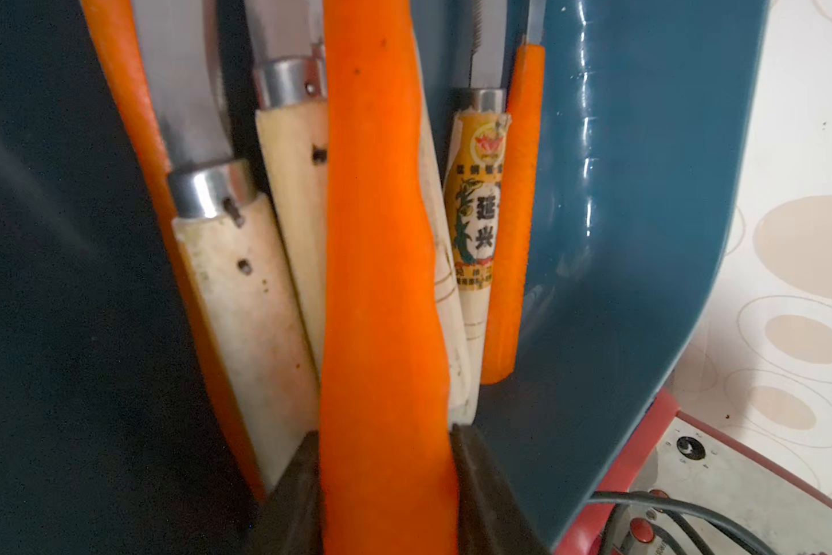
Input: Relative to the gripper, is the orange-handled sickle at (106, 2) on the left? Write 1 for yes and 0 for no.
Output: 1
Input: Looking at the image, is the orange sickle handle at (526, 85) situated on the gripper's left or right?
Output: right
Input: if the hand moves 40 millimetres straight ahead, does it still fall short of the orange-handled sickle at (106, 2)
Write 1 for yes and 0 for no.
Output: 0
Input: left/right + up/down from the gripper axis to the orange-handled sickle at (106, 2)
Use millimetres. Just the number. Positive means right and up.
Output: [-56, 91]
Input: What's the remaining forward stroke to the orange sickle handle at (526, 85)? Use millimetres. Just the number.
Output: 107
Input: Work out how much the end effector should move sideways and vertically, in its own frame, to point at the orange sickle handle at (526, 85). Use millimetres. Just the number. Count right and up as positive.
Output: [56, 66]
